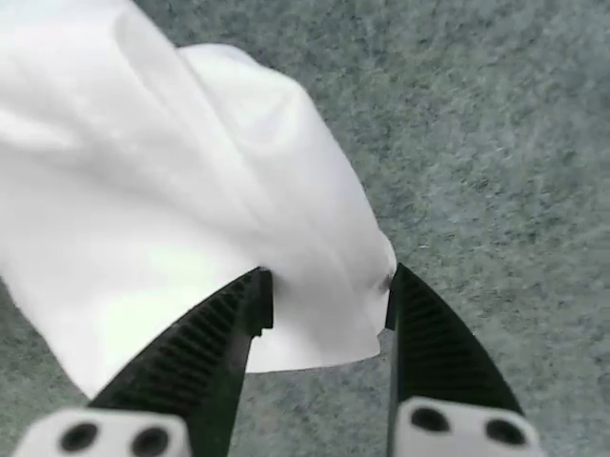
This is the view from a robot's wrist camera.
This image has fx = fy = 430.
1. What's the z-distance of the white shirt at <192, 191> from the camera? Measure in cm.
The white shirt at <192, 191> sits about 12.6 centimeters away.
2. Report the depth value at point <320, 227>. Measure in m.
That's 0.130 meters.
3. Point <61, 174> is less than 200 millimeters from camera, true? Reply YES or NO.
YES
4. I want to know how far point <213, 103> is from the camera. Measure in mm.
Somewhere near 119 millimeters.
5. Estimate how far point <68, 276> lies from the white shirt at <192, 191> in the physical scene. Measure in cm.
Roughly 5.1 centimeters.
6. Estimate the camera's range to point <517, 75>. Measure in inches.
Somewhere near 4.8 inches.
